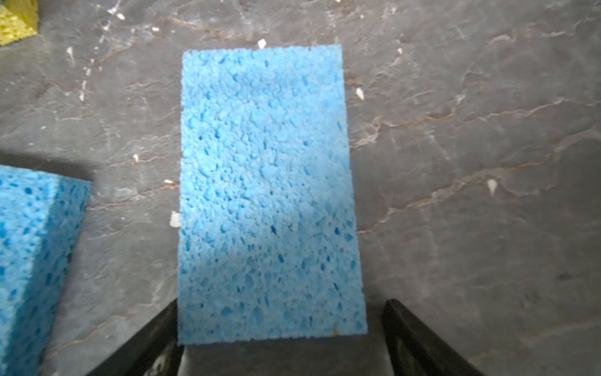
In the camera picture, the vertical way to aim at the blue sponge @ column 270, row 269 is up.
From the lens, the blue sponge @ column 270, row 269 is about 3.1 inches away.
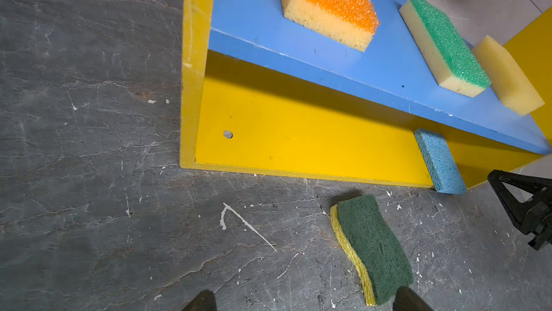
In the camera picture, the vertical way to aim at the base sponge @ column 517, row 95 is up.
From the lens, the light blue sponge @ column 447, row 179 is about 15.3 inches away.
